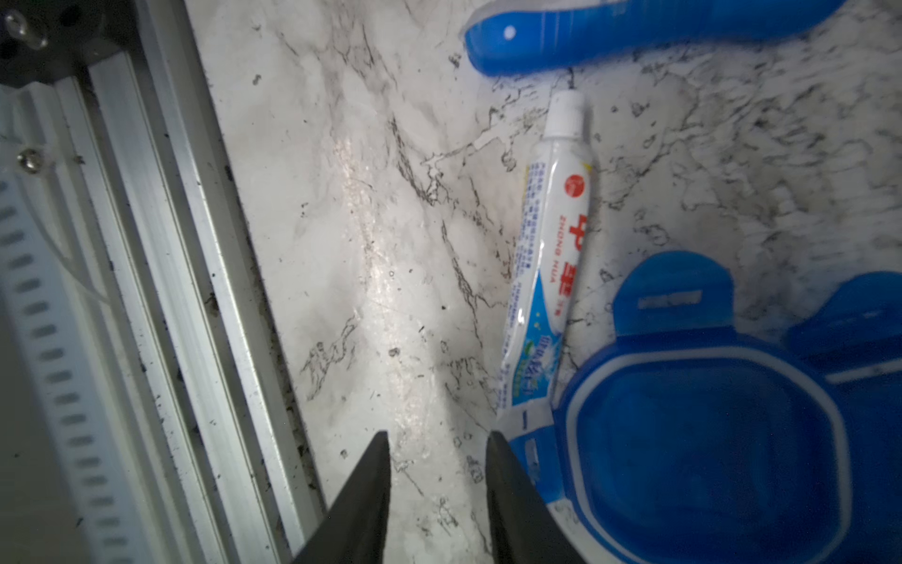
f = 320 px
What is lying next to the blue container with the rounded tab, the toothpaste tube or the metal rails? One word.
Tube

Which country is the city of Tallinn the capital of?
Estonia

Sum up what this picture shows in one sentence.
A white, blue and red toothpaste tube lies on a marble-patterned surface beside some blue plastic items, with metal rails off to the left.

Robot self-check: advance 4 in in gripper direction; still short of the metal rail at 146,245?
no

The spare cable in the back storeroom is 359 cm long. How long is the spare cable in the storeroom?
The spare cable is 359 cm long.

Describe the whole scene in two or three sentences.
The camera looks down at a white surface with grey marble veining, with two dark gripper fingers at the bottom edge. A toothpaste tube with a white cap lies among glossy blue plastic objects on the right. Silvery grooved metal rails run along the left side, and the image is a bit blurry.

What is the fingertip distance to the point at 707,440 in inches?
3.7 in

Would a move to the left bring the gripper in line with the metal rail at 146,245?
yes

